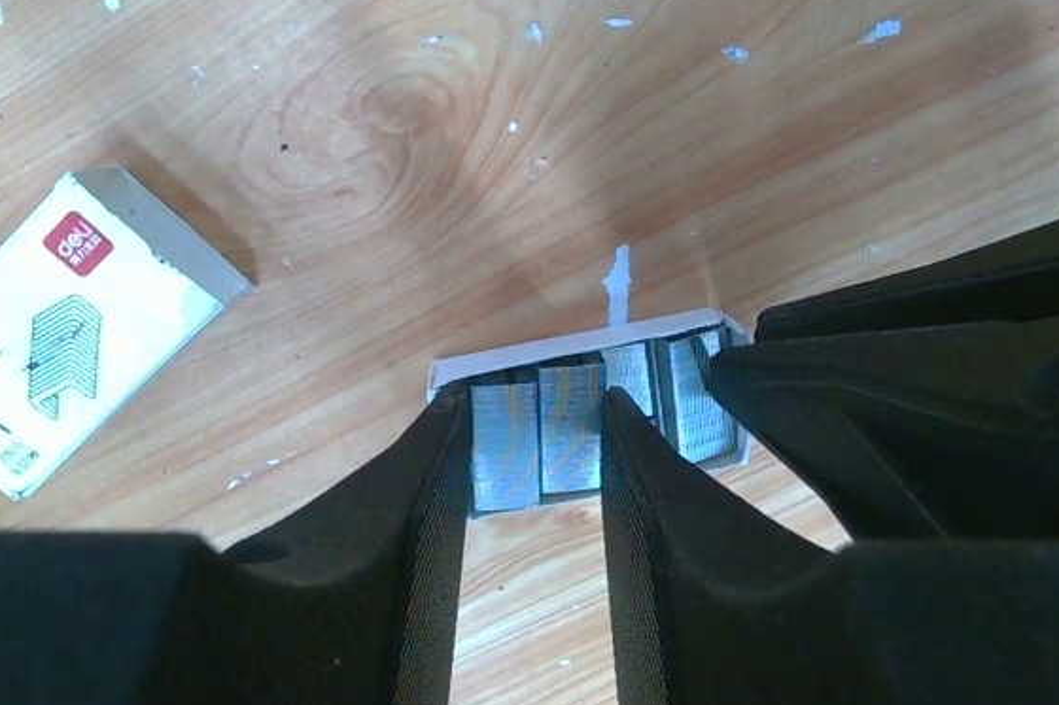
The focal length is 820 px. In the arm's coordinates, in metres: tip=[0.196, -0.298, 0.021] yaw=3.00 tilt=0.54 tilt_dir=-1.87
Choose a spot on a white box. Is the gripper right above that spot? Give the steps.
White box: pixel (103, 284)
Where the gripper would land: (532, 387)
Gap right in the picture ≈ -0.070 m
Gap up in the picture ≈ 0.025 m
Picture right, in the arm's axes = (cos(yaw), sin(yaw)) = (cos(3.00), sin(3.00)) = (-0.990, 0.141)
Picture up, in the arm's axes = (-sin(yaw), cos(yaw)) = (-0.141, -0.990)
Move = gap right × picture right + gap up × picture up = -0.070 × (-0.990, 0.141) + 0.025 × (-0.141, -0.990) = (0.066, -0.035) m
Goal = tip + move = (0.196, -0.298) + (0.066, -0.035) = (0.262, -0.333) m
Length of the move = √(0.066² + (-0.035)²) = 0.075 m
Lined up (within 0.02 m)? 0.075 ≥ 0.02, so no
